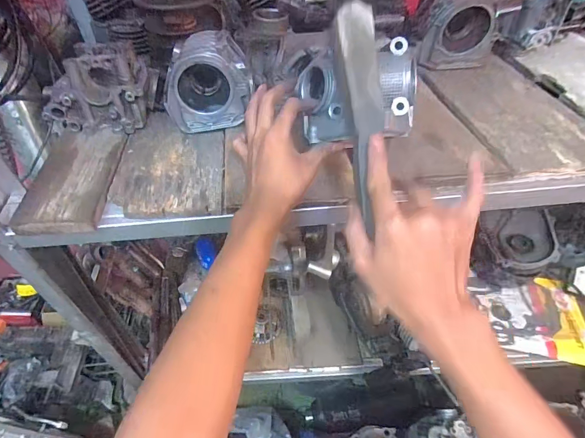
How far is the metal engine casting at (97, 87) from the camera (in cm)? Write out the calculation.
Edges: (43, 90), (149, 90)
Real size ≈ 16.8 cm
Size in pixels = 149 - 43 = 106 px
Focal length ≈ 360 px
Depth = focal length * real size / size in pixels = 360 * 16.8 / 106 = 57.1 cm
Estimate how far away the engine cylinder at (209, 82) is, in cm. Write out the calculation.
Edges: (211, 29), (210, 131)
Real size ≈ 15.4 cm
Size in pixels = sqrt((211 - 210)^2 + (131 - 29)^2) = 102 px
Depth = focal length * real size / size in pixels = 360 * 15.4 / 102 = 54.4 cm
